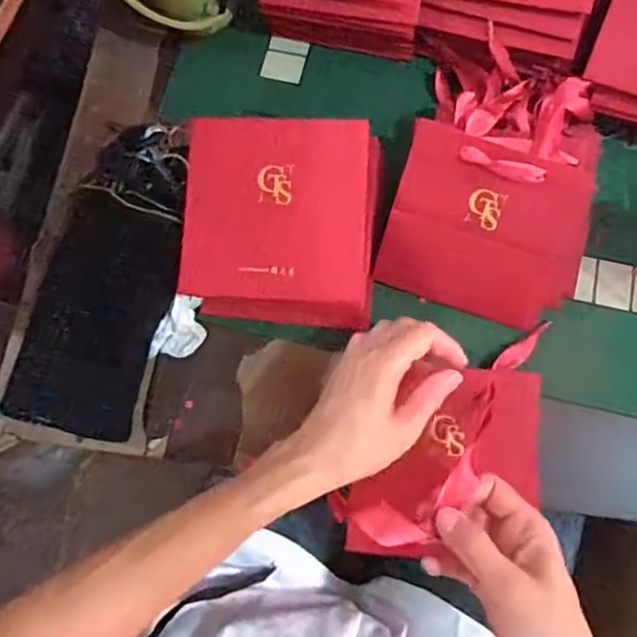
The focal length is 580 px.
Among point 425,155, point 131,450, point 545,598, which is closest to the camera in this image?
point 545,598

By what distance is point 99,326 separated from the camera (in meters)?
0.501

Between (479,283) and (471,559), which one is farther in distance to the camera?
(479,283)

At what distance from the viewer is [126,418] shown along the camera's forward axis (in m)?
0.504

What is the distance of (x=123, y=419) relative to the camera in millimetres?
503

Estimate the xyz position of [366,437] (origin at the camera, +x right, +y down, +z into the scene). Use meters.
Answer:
(0.031, 0.073, 0.381)

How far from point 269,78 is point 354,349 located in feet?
0.933

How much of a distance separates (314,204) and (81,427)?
255 mm

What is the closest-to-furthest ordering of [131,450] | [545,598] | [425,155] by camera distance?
[545,598] → [425,155] → [131,450]

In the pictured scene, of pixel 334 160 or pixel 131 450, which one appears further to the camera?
pixel 131 450

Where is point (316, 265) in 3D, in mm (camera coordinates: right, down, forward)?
(-1, -44, 460)

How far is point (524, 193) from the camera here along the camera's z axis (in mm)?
422

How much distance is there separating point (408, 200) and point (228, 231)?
0.142m

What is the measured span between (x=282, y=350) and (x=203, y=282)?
89 mm

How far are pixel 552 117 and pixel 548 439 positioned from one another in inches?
12.71

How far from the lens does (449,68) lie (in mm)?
495

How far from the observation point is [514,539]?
374mm

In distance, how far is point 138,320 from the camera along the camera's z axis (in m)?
0.502

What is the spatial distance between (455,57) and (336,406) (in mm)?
329

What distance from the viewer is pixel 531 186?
0.418 metres

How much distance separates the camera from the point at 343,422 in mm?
379

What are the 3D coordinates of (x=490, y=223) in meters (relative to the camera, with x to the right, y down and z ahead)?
(0.135, -0.075, 0.440)

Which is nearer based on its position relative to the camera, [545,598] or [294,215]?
[545,598]
